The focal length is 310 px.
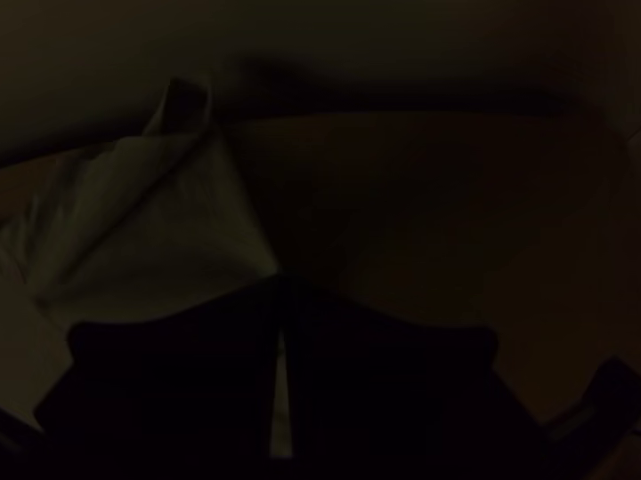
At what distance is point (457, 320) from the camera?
0.140m

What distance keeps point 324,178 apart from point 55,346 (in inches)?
6.64

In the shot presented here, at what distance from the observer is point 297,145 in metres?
0.150

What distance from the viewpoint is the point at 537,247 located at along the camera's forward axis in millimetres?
148

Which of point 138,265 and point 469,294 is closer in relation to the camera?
point 138,265

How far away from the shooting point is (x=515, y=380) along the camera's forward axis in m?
0.136

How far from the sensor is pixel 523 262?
0.480 ft

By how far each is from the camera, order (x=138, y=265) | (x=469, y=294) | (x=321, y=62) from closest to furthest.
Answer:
(x=138, y=265) < (x=469, y=294) < (x=321, y=62)

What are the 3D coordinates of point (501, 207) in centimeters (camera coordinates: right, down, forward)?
(10.3, -1.5, 15.0)

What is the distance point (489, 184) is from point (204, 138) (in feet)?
0.495

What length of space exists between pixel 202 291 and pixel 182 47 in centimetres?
13.5

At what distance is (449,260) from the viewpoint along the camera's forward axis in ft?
0.474

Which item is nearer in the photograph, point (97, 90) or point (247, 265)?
point (247, 265)

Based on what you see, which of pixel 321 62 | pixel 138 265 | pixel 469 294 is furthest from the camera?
pixel 321 62

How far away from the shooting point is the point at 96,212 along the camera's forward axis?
111 mm

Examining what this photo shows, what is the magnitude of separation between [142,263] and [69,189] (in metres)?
0.063

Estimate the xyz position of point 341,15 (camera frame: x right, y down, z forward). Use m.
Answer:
(0.015, -0.118, 0.131)

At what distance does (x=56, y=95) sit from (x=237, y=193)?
16.8 centimetres

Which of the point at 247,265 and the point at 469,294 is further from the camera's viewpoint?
the point at 469,294

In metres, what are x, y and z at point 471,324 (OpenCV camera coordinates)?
(0.078, 0.045, 0.140)

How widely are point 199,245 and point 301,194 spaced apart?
0.055 m

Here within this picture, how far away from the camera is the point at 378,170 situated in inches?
5.91

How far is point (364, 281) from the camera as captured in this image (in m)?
0.141
